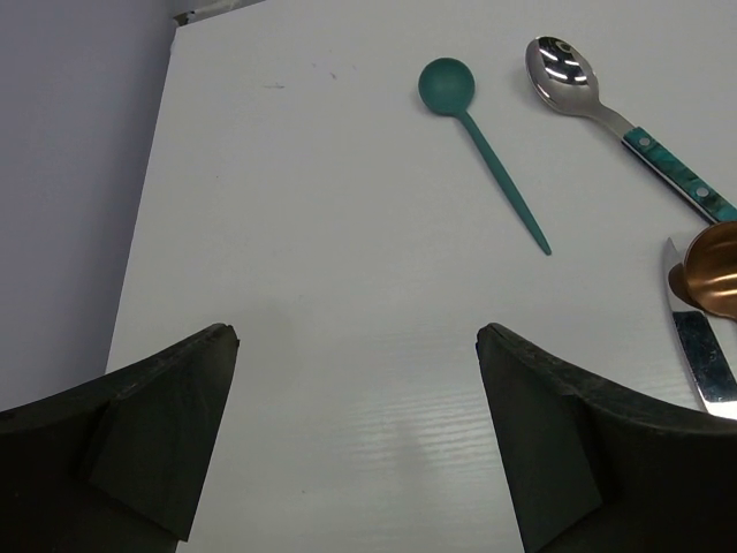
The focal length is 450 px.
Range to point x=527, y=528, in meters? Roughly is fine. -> 0.11 meters
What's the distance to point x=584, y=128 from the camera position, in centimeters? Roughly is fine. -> 30 centimeters
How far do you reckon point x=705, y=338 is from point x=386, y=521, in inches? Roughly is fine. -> 8 inches
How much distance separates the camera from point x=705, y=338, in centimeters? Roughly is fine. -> 23 centimeters
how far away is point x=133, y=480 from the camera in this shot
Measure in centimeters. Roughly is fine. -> 9 centimeters
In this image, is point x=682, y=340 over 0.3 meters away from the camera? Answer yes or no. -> No
